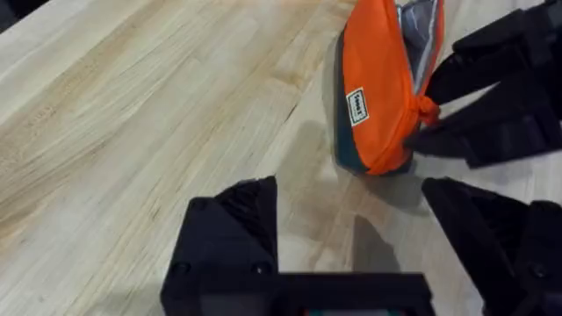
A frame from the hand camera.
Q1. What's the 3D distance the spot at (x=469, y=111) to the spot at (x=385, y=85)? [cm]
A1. Around 8.8 cm, point to point.

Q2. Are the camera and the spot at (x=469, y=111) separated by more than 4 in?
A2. Yes

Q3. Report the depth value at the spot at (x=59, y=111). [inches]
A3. 12.5 in from the camera.

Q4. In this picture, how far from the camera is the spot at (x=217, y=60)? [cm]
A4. Around 37.5 cm.

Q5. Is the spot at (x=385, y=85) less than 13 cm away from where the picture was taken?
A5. No

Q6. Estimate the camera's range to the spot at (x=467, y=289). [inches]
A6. Somewhere near 11.8 in.

